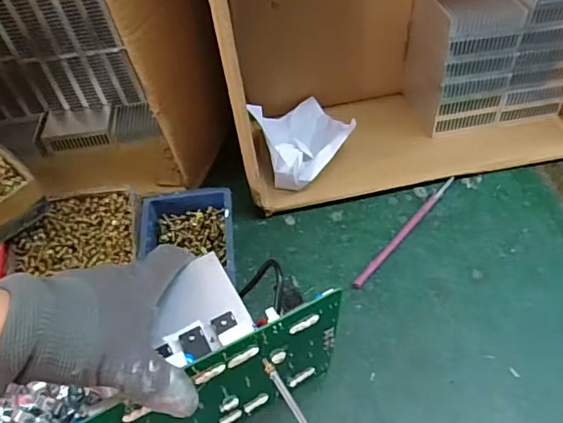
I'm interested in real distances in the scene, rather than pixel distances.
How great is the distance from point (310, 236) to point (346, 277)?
0.214 ft

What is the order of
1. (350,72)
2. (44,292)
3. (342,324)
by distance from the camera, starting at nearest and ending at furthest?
(44,292) < (342,324) < (350,72)

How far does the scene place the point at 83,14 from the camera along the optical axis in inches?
22.01

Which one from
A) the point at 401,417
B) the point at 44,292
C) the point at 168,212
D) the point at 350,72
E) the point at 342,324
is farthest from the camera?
the point at 350,72

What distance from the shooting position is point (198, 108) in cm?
52.3

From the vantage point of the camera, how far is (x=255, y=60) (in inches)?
23.87

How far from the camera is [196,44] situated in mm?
479

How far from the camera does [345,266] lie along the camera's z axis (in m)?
0.52

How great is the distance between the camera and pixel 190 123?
531mm

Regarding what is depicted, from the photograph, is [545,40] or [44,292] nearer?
[44,292]

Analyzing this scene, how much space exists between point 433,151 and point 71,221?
0.43 metres

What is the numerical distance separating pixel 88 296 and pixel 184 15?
0.29 meters

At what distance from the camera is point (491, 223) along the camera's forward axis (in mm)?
539

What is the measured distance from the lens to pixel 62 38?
0.58 metres

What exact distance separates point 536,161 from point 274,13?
1.166 feet

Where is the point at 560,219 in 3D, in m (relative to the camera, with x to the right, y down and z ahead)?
(0.304, 0.008, 0.538)

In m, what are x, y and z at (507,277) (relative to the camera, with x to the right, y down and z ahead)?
(0.227, 0.067, 0.494)

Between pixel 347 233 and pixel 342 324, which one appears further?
pixel 347 233

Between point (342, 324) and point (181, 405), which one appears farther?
point (342, 324)

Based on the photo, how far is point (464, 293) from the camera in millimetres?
488

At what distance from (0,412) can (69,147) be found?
333mm

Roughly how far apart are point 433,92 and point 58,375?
0.49m

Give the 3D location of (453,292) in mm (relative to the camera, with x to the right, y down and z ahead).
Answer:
(171, 80, 490)
